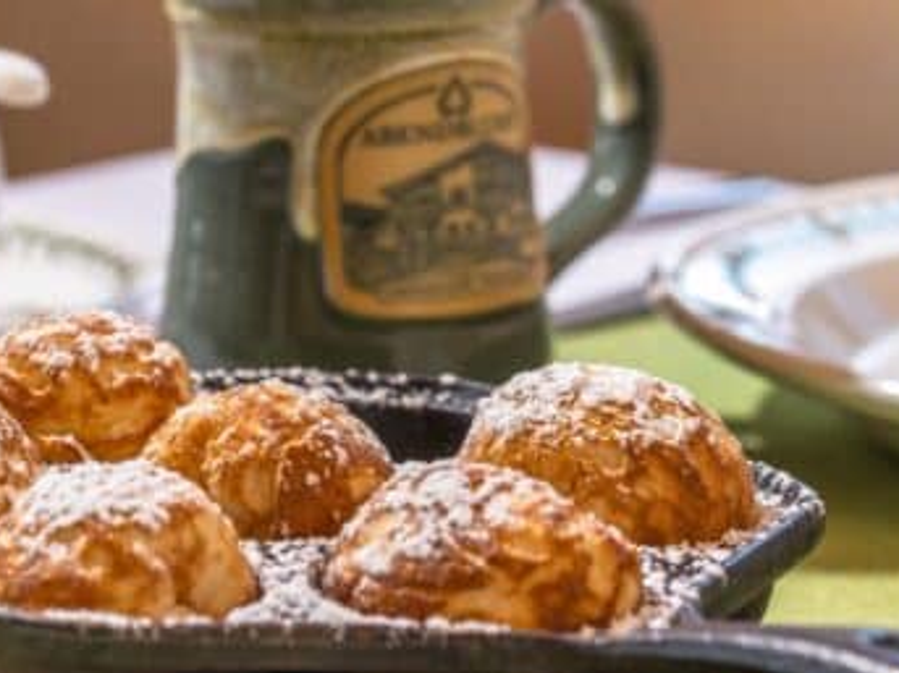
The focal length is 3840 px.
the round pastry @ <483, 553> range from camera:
62.3 centimetres
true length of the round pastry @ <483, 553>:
4.9 centimetres
